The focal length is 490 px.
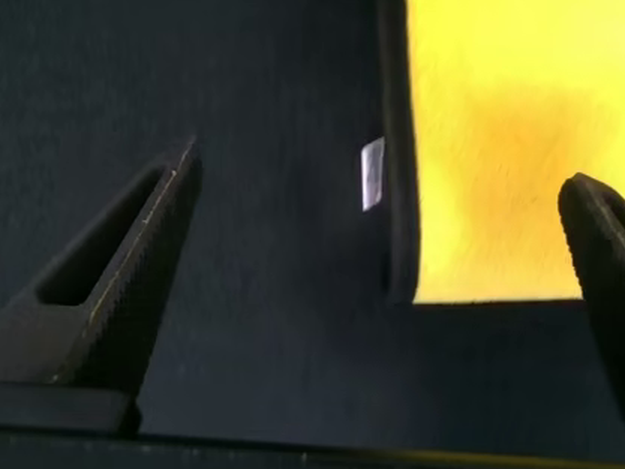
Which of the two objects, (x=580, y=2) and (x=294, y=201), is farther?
(x=294, y=201)

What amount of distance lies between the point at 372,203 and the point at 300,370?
0.260 ft

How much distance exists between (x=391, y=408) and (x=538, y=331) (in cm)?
7.1

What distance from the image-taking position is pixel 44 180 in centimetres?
20.0

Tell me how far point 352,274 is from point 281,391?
62 millimetres

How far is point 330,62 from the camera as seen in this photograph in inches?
7.18

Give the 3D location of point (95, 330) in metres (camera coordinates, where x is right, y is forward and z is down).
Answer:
(-0.033, 0.075, 0.014)

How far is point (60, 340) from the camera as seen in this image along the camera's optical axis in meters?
0.072

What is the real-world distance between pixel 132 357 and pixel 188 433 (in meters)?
0.150

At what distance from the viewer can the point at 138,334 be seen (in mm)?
91

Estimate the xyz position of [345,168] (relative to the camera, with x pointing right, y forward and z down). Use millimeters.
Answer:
(13, 191, -26)

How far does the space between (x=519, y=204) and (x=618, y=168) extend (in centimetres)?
3.5

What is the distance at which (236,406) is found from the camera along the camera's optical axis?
0.217 meters

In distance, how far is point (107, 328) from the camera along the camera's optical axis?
3.07 inches

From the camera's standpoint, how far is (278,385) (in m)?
0.213

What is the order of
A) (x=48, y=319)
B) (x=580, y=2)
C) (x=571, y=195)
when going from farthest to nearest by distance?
(x=580, y=2)
(x=571, y=195)
(x=48, y=319)

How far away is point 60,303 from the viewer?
8.1 cm

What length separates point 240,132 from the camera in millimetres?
190

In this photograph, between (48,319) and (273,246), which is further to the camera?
(273,246)

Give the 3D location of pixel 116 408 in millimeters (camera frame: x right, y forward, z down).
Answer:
(-25, 63, 22)

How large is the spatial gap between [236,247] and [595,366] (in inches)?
6.34

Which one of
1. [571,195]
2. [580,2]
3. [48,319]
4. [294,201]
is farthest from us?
[294,201]

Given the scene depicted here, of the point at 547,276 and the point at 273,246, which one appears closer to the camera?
the point at 547,276
